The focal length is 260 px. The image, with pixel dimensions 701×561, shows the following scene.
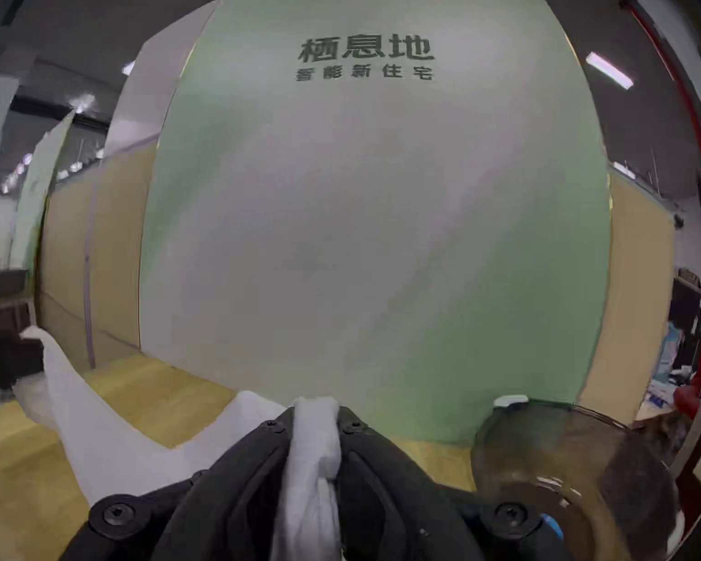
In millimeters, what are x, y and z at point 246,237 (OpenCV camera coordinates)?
(-214, -92, 507)

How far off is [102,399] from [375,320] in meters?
0.592

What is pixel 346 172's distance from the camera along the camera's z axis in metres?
0.469

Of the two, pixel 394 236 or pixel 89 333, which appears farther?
pixel 89 333

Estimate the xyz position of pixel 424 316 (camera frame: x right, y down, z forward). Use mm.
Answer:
(135, 63, 456)

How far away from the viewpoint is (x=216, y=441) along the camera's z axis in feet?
1.123

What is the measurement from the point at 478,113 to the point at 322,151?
33.0cm

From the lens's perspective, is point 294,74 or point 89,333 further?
point 89,333

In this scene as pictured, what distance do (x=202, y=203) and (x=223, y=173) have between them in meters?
0.087

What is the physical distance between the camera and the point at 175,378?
497mm

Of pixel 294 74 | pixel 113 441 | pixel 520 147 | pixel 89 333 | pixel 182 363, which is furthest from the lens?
pixel 89 333

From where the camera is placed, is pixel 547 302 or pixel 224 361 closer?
pixel 547 302

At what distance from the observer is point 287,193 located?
48.9cm

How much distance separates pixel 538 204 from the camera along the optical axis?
408 millimetres

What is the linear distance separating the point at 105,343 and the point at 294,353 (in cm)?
78.0

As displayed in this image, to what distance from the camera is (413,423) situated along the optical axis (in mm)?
465

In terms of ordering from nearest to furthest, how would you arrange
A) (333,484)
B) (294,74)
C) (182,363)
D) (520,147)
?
(333,484) < (520,147) < (294,74) < (182,363)

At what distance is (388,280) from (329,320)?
132 millimetres

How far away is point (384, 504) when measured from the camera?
5.0 centimetres

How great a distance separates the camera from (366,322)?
0.474 metres

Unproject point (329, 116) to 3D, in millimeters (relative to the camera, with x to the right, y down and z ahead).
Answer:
(-34, -339, 469)

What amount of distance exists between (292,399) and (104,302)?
75.1 centimetres

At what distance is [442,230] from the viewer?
44.5cm
